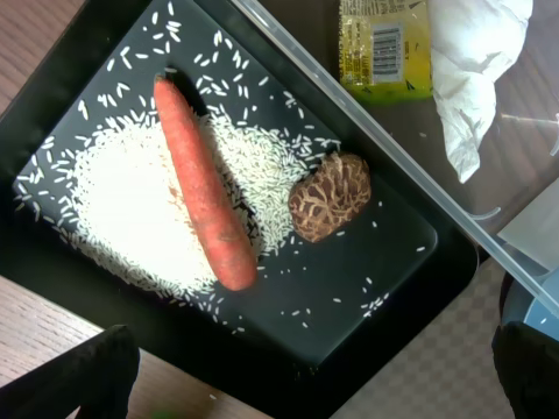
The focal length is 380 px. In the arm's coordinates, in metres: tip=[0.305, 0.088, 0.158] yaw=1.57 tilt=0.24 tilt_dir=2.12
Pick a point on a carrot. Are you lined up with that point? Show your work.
Carrot: at (219, 231)
Where the gripper would land: (264, 180)
Error right in the image ≈ -0.029 m
Error up in the image ≈ -0.023 m
Image right, in the arm's axes = (cos(yaw), sin(yaw)) = (cos(1.57), sin(1.57)) = (0.001, 1.000)
Image up, in the arm's axes = (-sin(yaw), cos(yaw)) = (-1.000, 0.001)
Move = error right · image right + error up · image up = -0.029 · (0.001, 1.000) + (-0.023) · (-1.000, 0.001) = (0.023, -0.029) m
New position = tip + move = (0.305, 0.088) + (0.023, -0.029) = (0.328, 0.059) m
Length of the move = √(0.023² + (-0.029)²) = 0.037 m
Lined up (within 0.02 m)? 0.037 ≥ 0.02, so no
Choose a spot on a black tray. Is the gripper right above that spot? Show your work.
Black tray: at (292, 368)
Where the gripper would land: (264, 180)
Error right in the image ≈ 0.018 m
Error up in the image ≈ -0.159 m
Image right, in the arm's axes = (cos(yaw), sin(yaw)) = (cos(1.57), sin(1.57)) = (0.001, 1.000)
Image up, in the arm's axes = (-sin(yaw), cos(yaw)) = (-1.000, 0.001)
Move = error right · image right + error up · image up = 0.018 · (0.001, 1.000) + (-0.159) · (-1.000, 0.001) = (0.159, 0.018) m
New position = tip + move = (0.305, 0.088) + (0.159, 0.018) = (0.464, 0.106) m
Length of the move = √(0.159² + 0.018²) = 0.160 m
Lined up (within 0.02 m)? 0.160 ≥ 0.02, so no
